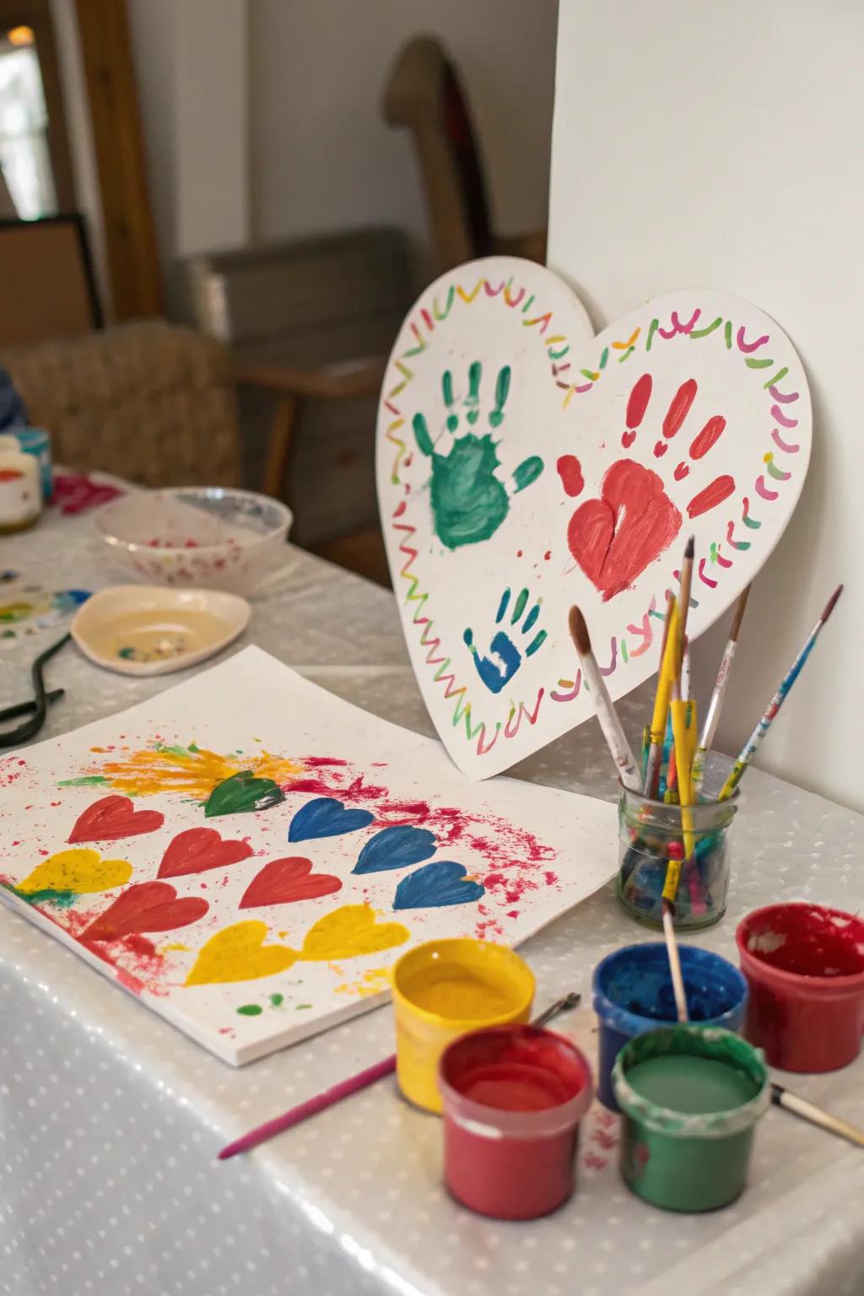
**Quick check: the red paint pot at 513,1119 wider than 100 millimeters?**
No.

**I'm curious how wide the jar of water with paint at 677,851 is. A rough figure will do.**
roughly 58 millimeters

**Not the length, the width: how wide is the green paint pot at 688,1115? A rough figure will do.**
About 57 millimeters.

**how wide would u say the wooden heart cutout at 571,486 is
A rough figure will do.**
Around 295 millimeters across.

